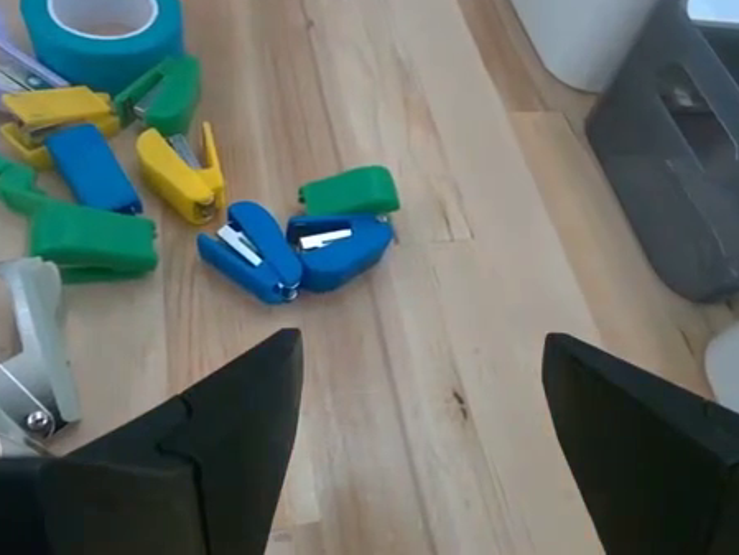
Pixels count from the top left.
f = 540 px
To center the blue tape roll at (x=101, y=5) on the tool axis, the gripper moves 0.135 meters to the left and 0.079 meters up.
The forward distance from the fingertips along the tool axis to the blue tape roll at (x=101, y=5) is 0.169 meters.
